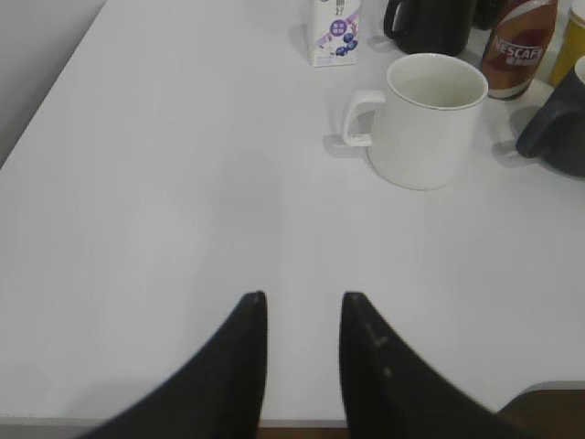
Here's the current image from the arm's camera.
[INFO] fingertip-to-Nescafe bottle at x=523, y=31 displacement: right by 8.6 in, up by 2.8 in, forward by 14.6 in
